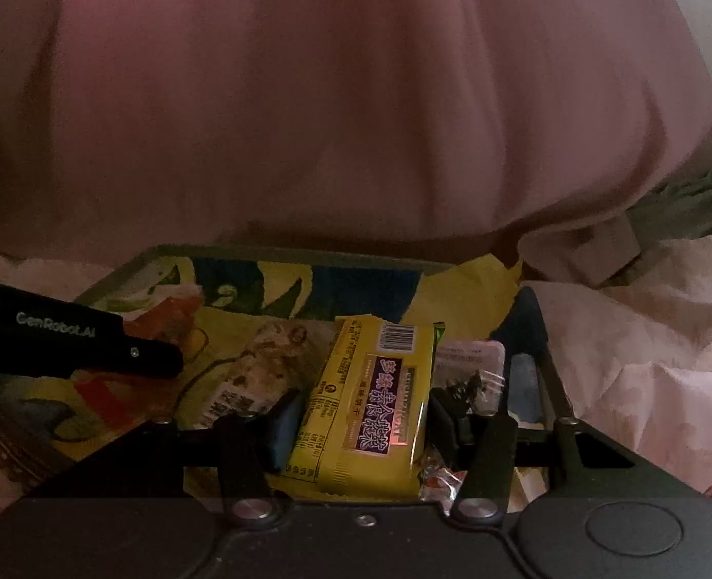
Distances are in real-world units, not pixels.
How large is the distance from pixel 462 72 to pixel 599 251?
22.7 cm

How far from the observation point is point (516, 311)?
265 mm

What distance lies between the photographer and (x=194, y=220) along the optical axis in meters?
0.484

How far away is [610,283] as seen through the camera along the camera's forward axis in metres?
0.343

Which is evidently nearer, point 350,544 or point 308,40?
point 350,544

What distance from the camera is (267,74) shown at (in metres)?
0.410

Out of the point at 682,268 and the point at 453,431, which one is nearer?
the point at 453,431

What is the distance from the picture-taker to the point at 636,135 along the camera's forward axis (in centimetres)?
26.5

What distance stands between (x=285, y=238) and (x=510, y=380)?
0.302 metres

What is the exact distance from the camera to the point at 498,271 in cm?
29.9

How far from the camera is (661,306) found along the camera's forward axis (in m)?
0.265

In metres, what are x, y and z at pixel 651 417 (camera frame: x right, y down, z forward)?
(0.153, 0.065, 0.148)

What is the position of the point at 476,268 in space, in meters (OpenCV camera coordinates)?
(0.100, -0.018, 0.310)

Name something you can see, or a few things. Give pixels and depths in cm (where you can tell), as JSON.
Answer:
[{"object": "yellow biscuit pack", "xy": [371, 403], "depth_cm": 12.8}, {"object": "loose pink garment", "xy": [362, 105], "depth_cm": 36.2}, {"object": "plain wall", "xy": [711, 28]}]

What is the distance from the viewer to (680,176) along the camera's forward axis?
394 millimetres

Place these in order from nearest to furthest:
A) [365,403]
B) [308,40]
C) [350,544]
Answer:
[350,544]
[365,403]
[308,40]

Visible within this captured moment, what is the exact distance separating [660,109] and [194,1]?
54.8 cm

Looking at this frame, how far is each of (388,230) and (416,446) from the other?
0.297 metres
